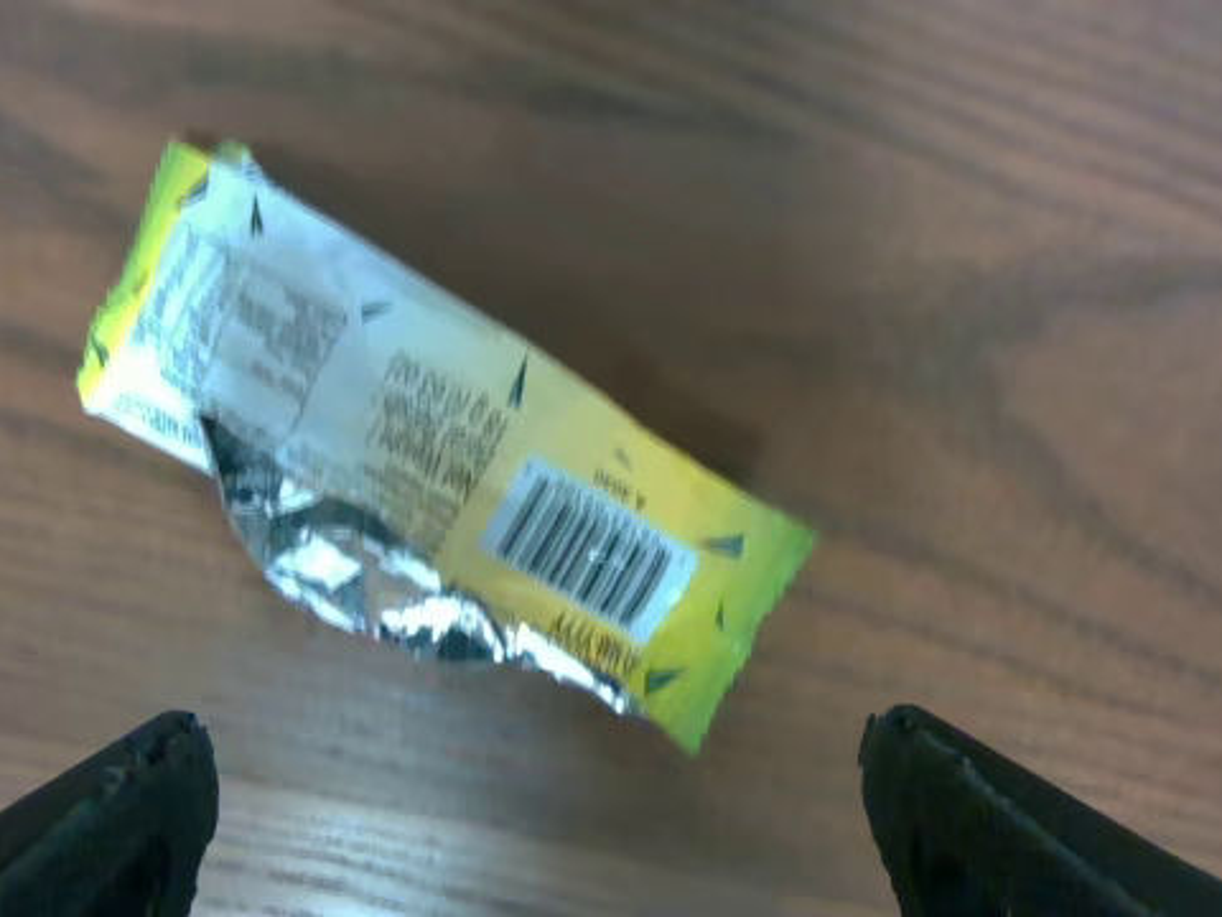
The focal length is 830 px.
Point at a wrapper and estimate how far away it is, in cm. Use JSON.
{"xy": [439, 520], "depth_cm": 13.2}
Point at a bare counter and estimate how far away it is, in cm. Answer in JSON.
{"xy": [1037, 230], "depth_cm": 17.0}
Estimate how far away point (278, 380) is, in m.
0.136
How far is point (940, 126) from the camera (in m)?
0.168
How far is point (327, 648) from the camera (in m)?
0.156
